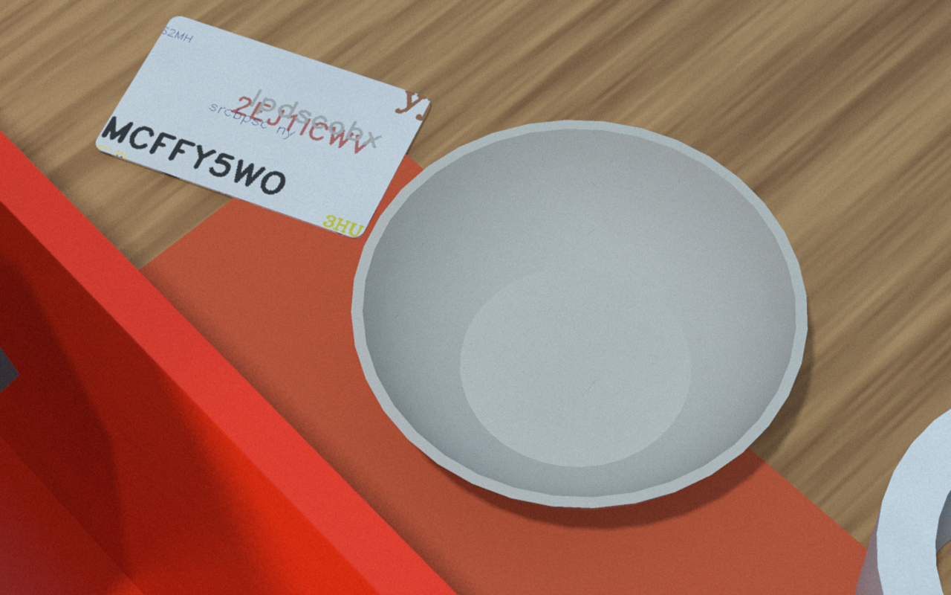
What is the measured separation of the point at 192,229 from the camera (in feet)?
2.205

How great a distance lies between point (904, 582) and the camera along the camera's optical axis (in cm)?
55.7

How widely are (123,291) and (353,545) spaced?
0.237 feet

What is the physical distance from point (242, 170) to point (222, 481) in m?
0.228

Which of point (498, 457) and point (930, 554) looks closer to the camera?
point (930, 554)

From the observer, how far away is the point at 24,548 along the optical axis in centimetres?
61.3

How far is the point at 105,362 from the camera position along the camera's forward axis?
1.584 ft

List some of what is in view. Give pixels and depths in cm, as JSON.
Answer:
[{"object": "bowl", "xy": [579, 314], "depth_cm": 64.9}]

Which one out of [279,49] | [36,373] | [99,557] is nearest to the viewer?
[36,373]

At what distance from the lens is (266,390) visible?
0.641m

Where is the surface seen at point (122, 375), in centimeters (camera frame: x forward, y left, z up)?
(47.7, 7.2, -1.6)

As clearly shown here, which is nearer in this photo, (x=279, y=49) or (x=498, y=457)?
(x=498, y=457)

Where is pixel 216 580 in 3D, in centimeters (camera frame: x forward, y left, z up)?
(52.5, 5.8, -6.4)

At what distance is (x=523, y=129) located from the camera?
64.4cm

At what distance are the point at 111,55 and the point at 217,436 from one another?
28.4 centimetres

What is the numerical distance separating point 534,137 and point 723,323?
0.073 m

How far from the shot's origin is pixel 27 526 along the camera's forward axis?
2.023 feet

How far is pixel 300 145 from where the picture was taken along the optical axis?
0.684 meters
